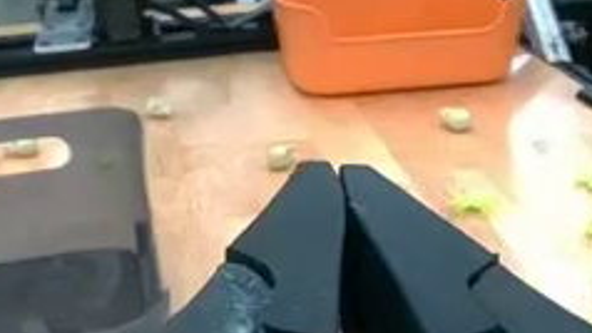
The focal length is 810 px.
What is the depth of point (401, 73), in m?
0.65
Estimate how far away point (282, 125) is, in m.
0.61
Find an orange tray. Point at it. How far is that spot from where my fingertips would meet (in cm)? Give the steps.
Where the fingertips would meet: pixel (327, 214), depth ≈ 11.0 cm
Orange tray: pixel (441, 41), depth ≈ 63.4 cm
Forward = object depth - fingertip depth = 63.4 - 11.0 = 52.4 cm
Right of the fingertips ≈ 13.8 cm
Down from the fingertips ≈ -4.5 cm
Straight-line distance = sqrt(forward^2 + right^2 + down^2) = sqrt(52.4^2 + 13.8^2 + (-4.5)^2) = 54.4 cm
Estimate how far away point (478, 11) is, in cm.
72.8
